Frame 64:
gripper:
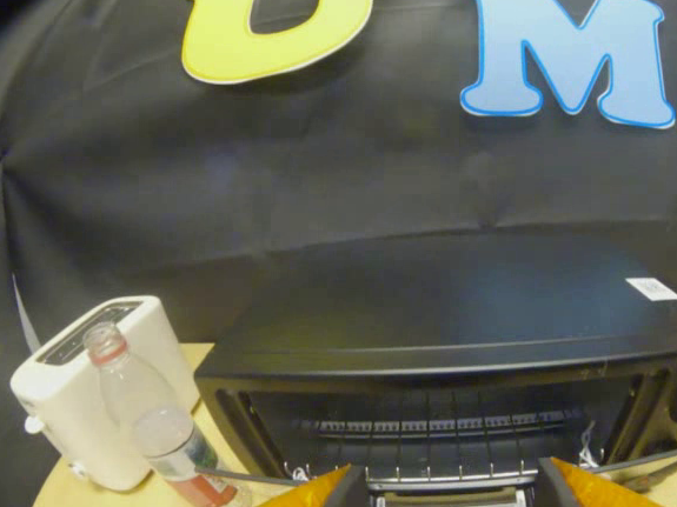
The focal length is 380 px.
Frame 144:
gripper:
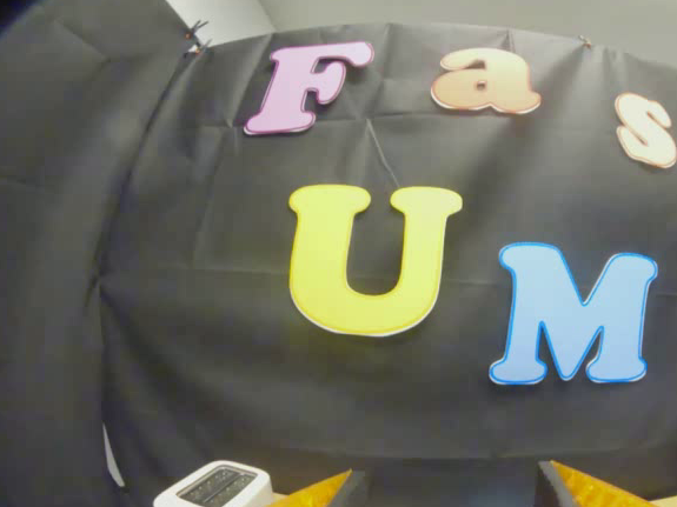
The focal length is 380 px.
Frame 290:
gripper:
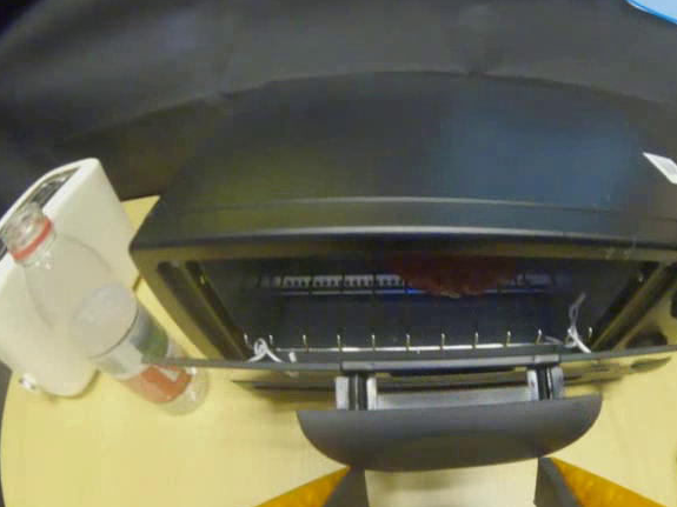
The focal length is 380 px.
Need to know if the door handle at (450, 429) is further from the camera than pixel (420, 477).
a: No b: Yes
a: No
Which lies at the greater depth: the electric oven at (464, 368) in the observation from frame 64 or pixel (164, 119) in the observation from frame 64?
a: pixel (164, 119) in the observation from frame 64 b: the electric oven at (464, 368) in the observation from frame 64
a: pixel (164, 119) in the observation from frame 64
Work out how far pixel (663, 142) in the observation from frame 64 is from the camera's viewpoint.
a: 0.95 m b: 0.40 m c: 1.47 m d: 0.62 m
b: 0.40 m
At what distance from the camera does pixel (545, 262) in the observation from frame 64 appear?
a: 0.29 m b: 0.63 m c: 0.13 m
a: 0.29 m
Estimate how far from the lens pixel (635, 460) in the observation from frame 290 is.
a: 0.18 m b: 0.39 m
a: 0.18 m
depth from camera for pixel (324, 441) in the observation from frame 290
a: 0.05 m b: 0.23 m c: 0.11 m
c: 0.11 m
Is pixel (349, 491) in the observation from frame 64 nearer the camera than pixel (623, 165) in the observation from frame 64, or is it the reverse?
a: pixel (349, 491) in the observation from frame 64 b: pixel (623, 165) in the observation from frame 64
a: pixel (349, 491) in the observation from frame 64
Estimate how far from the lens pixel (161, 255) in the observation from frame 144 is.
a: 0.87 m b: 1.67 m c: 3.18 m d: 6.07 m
a: 0.87 m
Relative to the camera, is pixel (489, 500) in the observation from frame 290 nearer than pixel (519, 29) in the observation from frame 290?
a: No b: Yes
b: Yes
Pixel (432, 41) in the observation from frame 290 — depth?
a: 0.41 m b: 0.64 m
a: 0.41 m
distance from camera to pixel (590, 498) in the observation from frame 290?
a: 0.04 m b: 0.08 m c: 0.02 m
b: 0.08 m
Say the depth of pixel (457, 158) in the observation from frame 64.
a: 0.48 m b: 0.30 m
a: 0.48 m
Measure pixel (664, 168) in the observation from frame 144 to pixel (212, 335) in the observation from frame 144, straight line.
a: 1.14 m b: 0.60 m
a: 1.14 m
